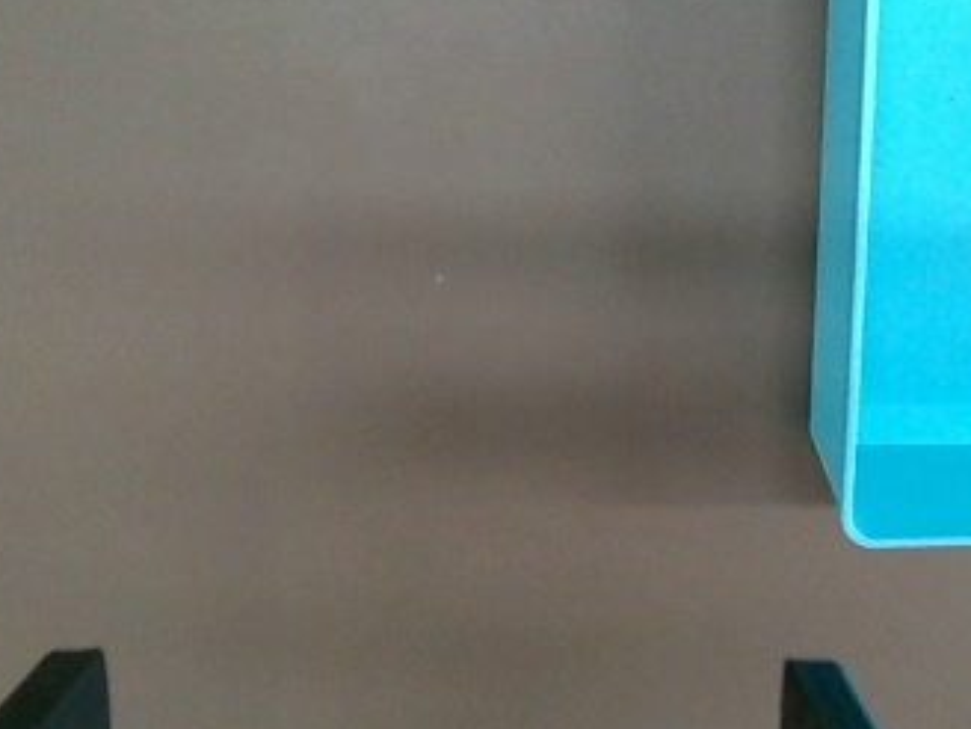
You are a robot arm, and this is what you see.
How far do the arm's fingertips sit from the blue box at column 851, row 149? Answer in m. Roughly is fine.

0.38 m

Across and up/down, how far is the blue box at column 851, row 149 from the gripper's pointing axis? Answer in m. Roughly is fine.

0.15 m to the right, 0.07 m up

